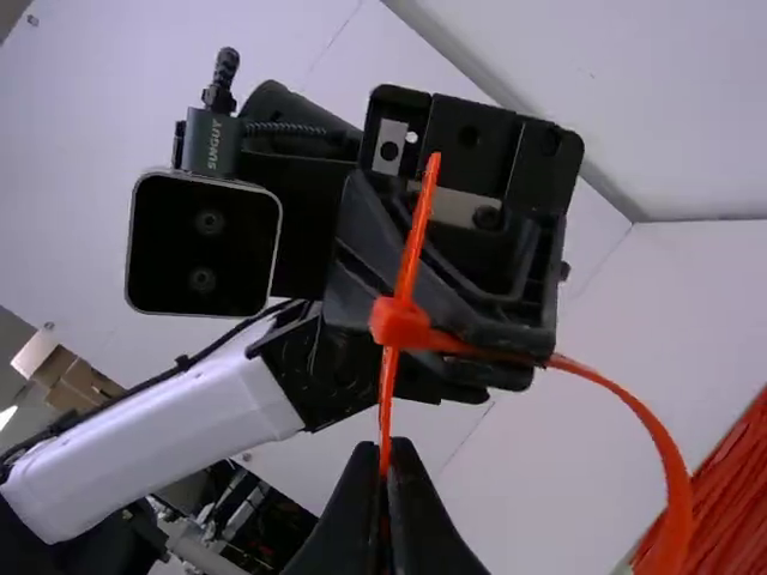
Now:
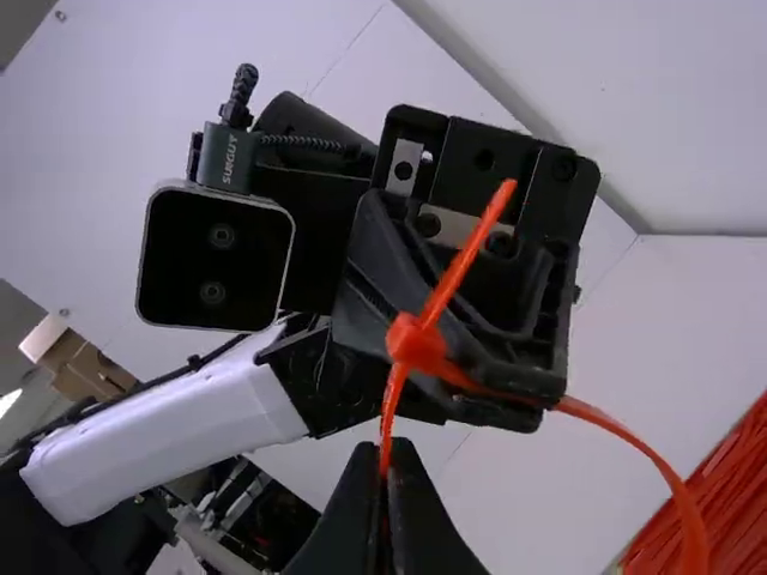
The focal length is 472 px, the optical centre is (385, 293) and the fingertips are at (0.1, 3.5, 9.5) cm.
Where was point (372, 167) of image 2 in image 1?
[357, 150]
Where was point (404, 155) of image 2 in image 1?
[389, 135]
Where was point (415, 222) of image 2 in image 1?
[402, 200]
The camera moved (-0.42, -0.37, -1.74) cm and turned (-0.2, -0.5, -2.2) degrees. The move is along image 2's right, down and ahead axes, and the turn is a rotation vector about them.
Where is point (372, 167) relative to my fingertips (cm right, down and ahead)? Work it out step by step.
In image 1: (357, 150)
Lens distortion: small
Without the rotation = (357, 150) rotated by (0.2, 0.5, 2.2) degrees = (367, 147)
Parallax in y = 147 - 167 = -20 px
Pixels from centre = 147 - 293 = -146 px
Depth = (focal length * move down - pixels from centre * move ahead) / parallax = (472 * (-0.37) - (-146) * (-1.74)) / (-20) = (-174.64 - 254.04) / (-20) = -428.68 / (-20) = 21.4 cm
Right of the camera = (x - centre x) * depth / focal length = (372 - 385) * 21.4 / 472 = -0.6 cm
Down from the camera = (y - centre y) * depth / focal length = (167 - 293) * 21.4 / 472 = -5.7 cm
Offset = (right, down, depth) - fingertips = (-0.6, -5.7, 21.4) - (0.1, 3.5, 9.5) = (-0.7, -9.2, 11.9) cm
Between the fingers? no
